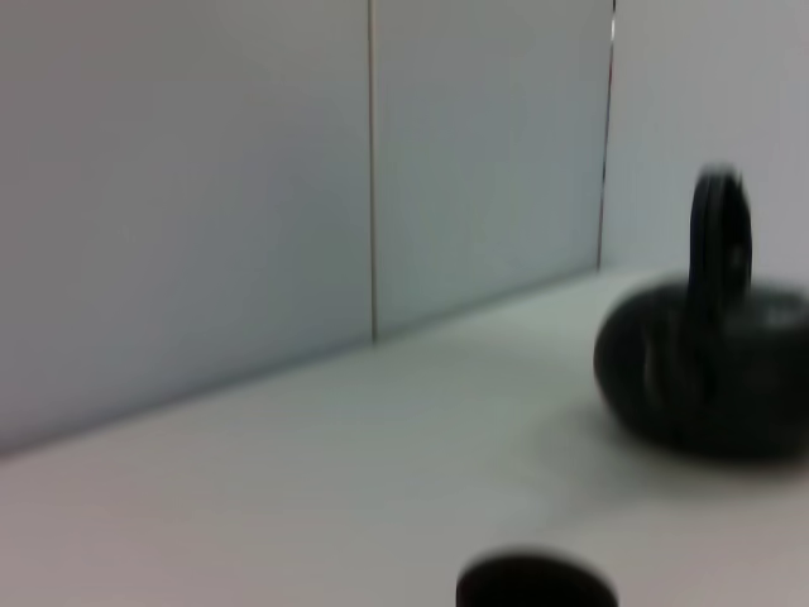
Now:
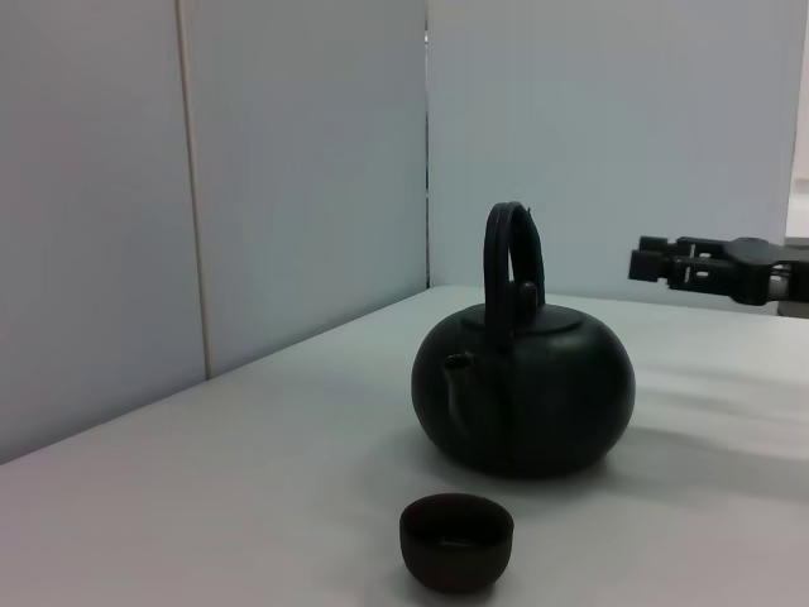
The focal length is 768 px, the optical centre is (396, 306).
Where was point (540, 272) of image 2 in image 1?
[750, 247]
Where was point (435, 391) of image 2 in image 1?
[625, 363]
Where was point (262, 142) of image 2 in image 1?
[444, 107]
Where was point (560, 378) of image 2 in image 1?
[774, 357]
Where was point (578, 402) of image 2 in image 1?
[793, 385]
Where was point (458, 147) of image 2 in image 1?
[642, 121]
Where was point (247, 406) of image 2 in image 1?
[417, 369]
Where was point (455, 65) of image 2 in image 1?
[646, 33]
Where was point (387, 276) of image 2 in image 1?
[557, 254]
